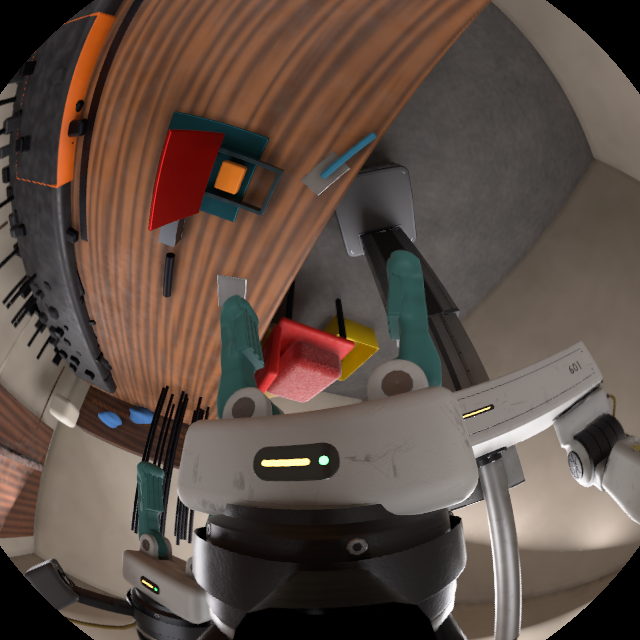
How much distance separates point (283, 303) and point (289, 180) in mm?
1400

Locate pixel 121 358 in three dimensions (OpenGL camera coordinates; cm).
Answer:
(-93.9, -18.2, -82.9)

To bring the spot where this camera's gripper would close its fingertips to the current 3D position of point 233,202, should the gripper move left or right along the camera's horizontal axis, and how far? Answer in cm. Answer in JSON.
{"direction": "left", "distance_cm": 17.2}

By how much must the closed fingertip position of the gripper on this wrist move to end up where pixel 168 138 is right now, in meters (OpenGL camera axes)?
(-0.202, 0.228, -0.082)

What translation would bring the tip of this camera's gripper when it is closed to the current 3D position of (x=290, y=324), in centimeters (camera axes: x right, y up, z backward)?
(-16.1, -4.1, -117.1)

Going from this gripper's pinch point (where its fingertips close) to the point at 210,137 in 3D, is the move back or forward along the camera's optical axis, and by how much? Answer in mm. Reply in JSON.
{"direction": "forward", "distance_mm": 151}

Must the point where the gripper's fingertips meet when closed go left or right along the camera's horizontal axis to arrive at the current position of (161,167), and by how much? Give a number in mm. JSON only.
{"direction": "left", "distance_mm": 223}

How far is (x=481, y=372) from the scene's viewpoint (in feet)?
1.64

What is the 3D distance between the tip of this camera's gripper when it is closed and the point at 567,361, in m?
0.39

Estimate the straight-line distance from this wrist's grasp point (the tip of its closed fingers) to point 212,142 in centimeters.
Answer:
36.9

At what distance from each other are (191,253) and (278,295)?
258 millimetres

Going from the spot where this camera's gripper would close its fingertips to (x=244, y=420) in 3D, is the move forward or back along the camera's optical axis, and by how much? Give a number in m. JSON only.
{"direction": "back", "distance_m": 0.068}

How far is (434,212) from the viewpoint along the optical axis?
1.28 metres

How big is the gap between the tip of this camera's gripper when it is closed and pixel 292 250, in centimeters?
43.9

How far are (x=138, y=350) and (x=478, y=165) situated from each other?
6.852ft

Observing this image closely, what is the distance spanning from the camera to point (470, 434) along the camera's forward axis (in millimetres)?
218

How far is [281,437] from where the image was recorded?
0.05 meters

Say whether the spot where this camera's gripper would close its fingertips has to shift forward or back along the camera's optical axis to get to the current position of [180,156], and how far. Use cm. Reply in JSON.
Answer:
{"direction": "forward", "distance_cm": 12.7}

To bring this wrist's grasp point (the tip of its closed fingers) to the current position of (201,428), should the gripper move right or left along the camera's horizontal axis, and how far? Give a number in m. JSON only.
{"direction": "left", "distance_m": 0.031}

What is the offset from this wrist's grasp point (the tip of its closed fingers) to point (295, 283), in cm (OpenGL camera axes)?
(-17.3, 24.4, -154.1)
